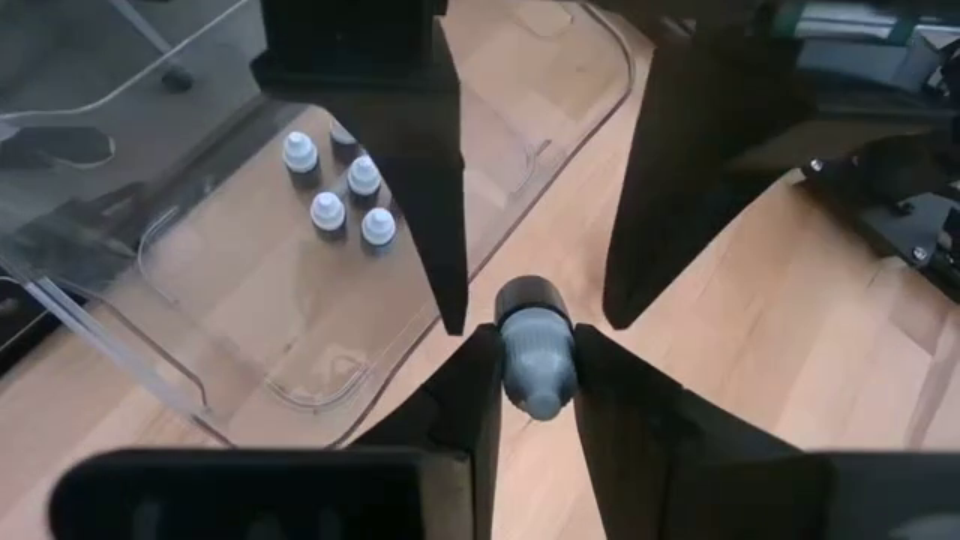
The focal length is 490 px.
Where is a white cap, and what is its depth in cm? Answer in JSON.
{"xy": [378, 225], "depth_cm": 26.2}
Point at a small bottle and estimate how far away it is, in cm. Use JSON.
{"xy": [302, 158], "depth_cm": 25.8}
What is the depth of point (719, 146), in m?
0.10
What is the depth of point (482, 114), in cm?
33.5
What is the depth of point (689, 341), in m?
0.33
